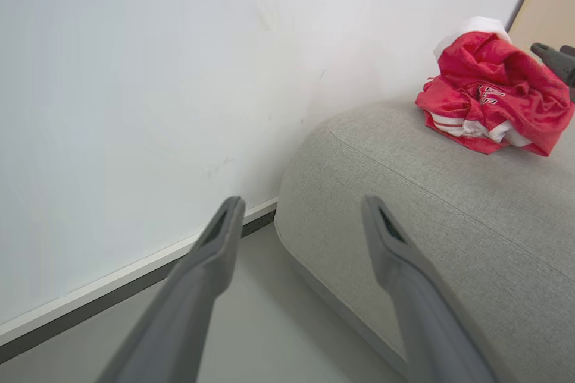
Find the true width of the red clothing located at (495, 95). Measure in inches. 7
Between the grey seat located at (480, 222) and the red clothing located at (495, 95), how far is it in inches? 7
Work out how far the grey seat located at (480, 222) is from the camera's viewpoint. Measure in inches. 12
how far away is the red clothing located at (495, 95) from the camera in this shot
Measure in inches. 14
